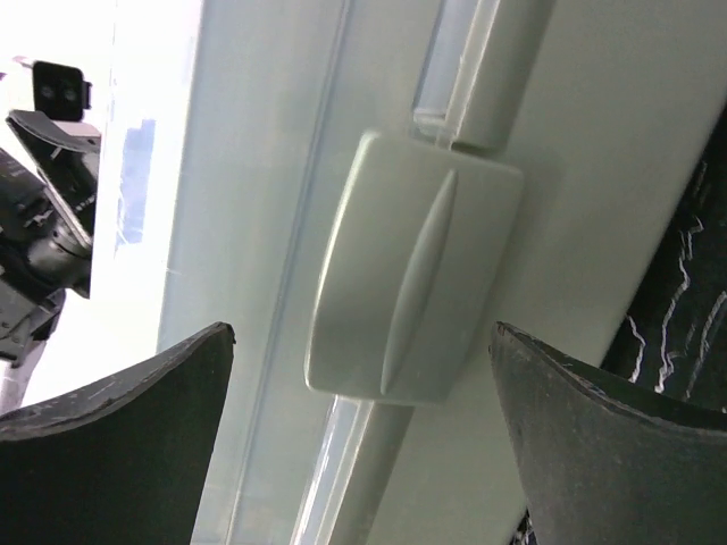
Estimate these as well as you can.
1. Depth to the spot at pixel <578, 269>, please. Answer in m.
Roughly 0.159 metres from the viewpoint.
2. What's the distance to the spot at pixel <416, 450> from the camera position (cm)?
It's 18.2 centimetres away.
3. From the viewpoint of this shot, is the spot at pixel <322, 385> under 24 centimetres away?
yes
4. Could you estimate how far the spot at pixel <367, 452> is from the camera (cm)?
The depth is 17.2 centimetres.
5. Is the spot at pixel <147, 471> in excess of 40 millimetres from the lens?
yes
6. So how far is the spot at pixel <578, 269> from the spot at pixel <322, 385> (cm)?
10.0 centimetres
